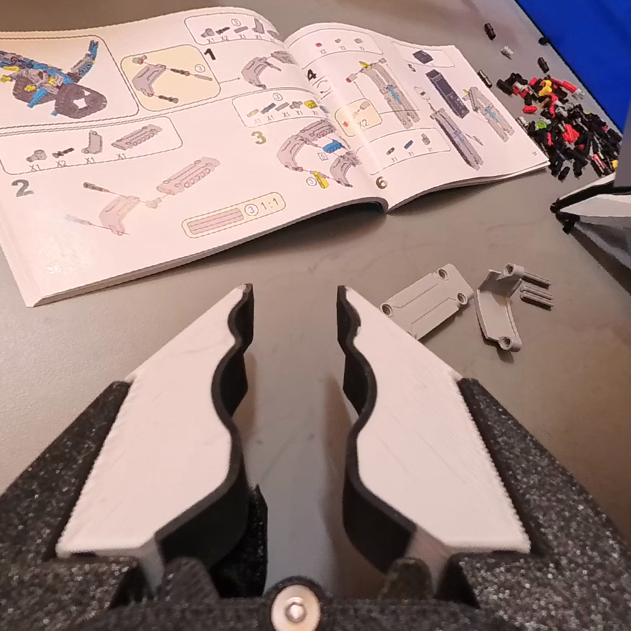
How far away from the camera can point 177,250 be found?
0.576ft

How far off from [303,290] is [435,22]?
0.321 m

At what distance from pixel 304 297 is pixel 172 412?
12.1 cm

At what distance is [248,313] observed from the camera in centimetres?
12.5

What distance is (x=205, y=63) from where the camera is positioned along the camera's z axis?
21.5 centimetres

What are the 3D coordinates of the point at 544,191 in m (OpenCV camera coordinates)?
(0.171, -0.093, 0.337)

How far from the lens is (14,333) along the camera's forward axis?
14.2cm

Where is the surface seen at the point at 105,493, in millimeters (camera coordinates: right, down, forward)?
(-34, 29, 67)

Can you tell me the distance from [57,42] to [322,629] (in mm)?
248

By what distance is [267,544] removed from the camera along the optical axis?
145 millimetres

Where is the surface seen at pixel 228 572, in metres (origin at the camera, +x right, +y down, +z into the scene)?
(-0.029, 0.084, 0.136)

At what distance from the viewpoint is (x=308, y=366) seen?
0.603 feet

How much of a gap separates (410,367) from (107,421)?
0.211ft

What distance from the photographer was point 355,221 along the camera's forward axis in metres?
0.235

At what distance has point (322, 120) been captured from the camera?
228mm

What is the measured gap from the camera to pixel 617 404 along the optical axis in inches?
10.28
